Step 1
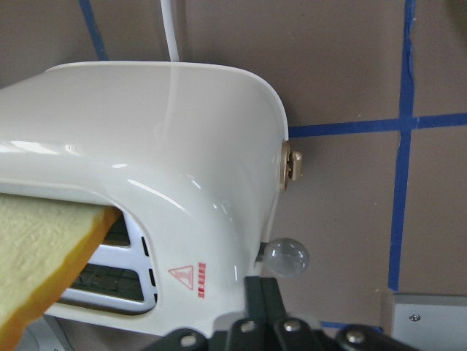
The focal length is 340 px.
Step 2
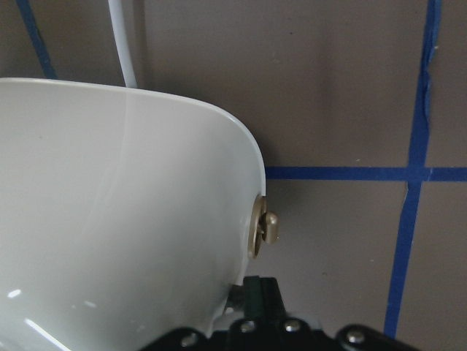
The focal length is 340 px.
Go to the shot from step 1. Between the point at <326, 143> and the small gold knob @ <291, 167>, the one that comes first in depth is the small gold knob @ <291, 167>.
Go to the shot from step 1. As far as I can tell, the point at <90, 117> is 178 millimetres from the camera.
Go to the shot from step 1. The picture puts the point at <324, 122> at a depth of 276 millimetres.
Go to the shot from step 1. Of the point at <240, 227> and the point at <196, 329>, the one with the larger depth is the point at <196, 329>.
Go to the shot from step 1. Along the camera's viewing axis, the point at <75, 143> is 157 millimetres out.
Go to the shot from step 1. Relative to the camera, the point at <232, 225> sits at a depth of 154 millimetres.
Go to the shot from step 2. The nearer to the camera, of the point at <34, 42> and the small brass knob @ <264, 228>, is the small brass knob @ <264, 228>.
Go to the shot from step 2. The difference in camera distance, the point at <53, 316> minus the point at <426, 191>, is -94 millimetres.
